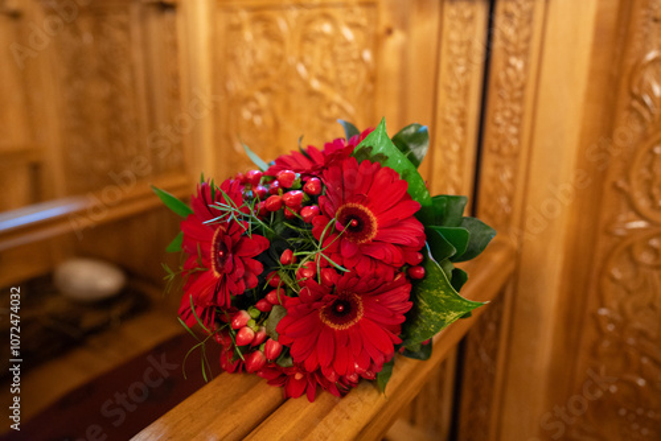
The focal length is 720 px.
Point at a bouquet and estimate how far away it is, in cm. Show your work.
Position in the image: (324, 263)
Edges: (181, 300), (480, 221)
Apparent span = sqrt((480 - 181)^2 + (300 - 221)^2) = 309 px
Actual span: about 22.4 cm
Depth = focal length * actual span / apparent span = 720 * 22.4 / 309 = 52.2 cm
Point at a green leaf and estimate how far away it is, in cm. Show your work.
Position in the image: (399, 168)
Edges: (373, 131), (431, 219)
Apparent span = sqrt((431 - 373)^2 + (219 - 131)^2) = 105 px
Actual span: about 7.9 cm
Depth = focal length * actual span / apparent span = 720 * 7.9 / 105 = 54.2 cm
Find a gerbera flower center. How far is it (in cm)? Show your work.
Position in the image: (218, 252)
Edges: (218, 275), (220, 227)
Apparent span = sqrt((220 - 218)^2 + (275 - 227)^2) = 48 px
Actual span: about 3.5 cm
Depth = focal length * actual span / apparent span = 720 * 3.5 / 48 = 52.5 cm
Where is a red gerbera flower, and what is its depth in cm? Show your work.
Position in the image: (217, 254)
Edges: (209, 324), (225, 181)
Apparent span = sqrt((225 - 209)^2 + (324 - 181)^2) = 144 px
Actual span: about 10.6 cm
Depth = focal length * actual span / apparent span = 720 * 10.6 / 144 = 53.0 cm
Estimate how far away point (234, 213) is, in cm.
52.8
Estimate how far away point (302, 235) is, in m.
0.53
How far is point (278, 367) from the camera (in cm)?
54.3
